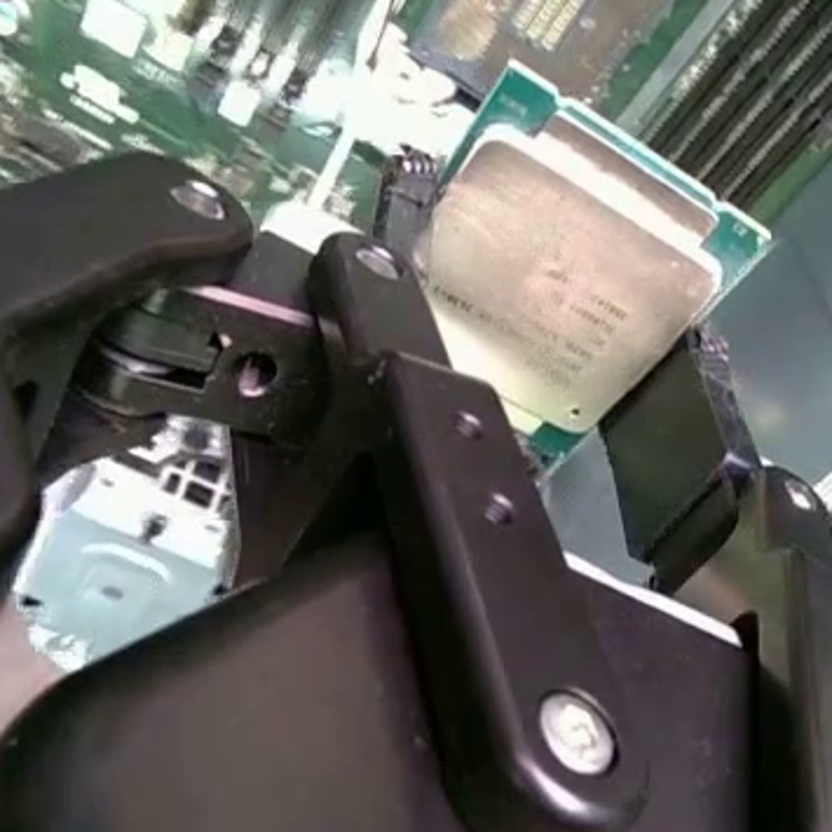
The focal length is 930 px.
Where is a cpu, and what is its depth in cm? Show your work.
Position in the image: (568, 273)
Edges: (440, 184), (671, 347)
Apparent size = √((671 - 440)² + (347 - 184)²) = 283 px
Physical size ≈ 4.6 cm
Depth = focal length · physical size / apparent size = 930 · 4.6 / 283 = 15.1 cm
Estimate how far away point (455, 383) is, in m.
0.10
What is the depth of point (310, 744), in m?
0.07
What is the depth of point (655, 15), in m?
0.24
